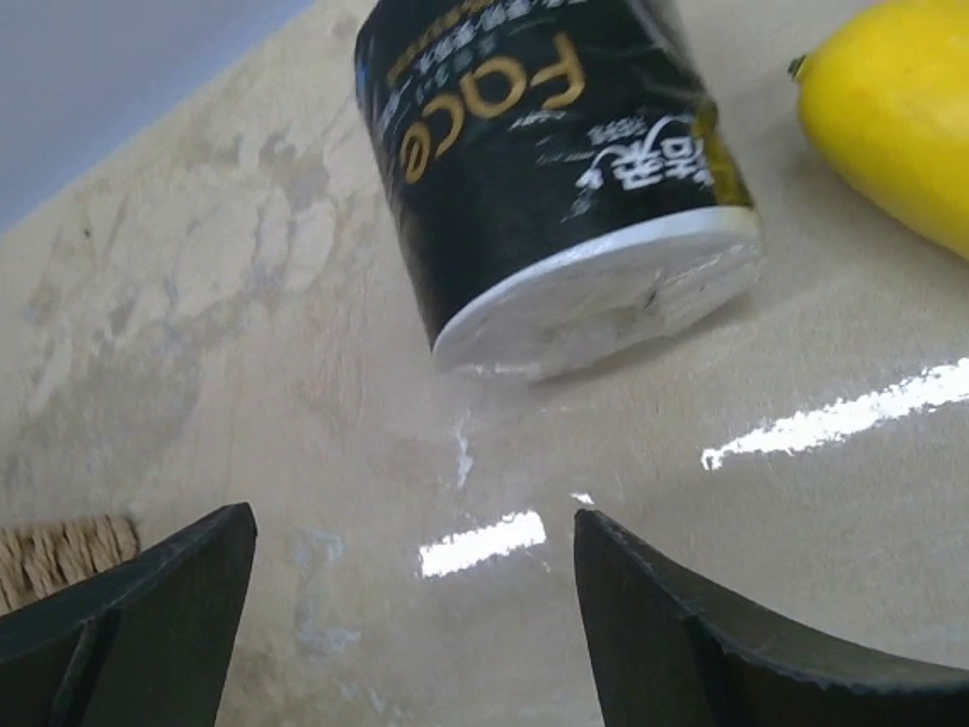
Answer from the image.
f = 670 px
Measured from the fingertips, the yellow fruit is 16.5 cm away.
